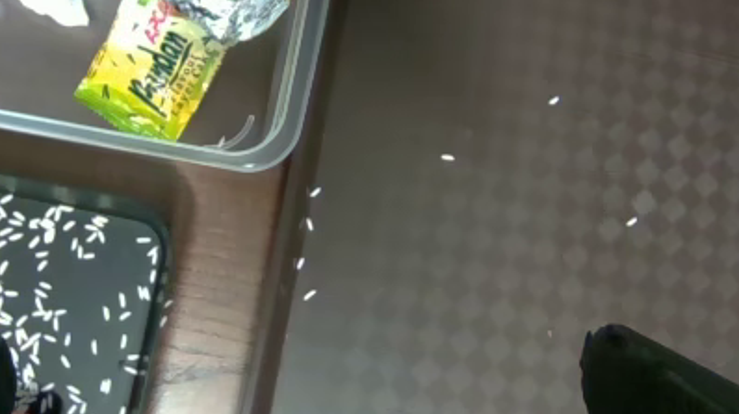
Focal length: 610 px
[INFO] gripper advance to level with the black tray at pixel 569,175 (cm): 21.2
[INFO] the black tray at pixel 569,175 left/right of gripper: right
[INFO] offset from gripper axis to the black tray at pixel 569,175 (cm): 14.4 right, then 8.3 down
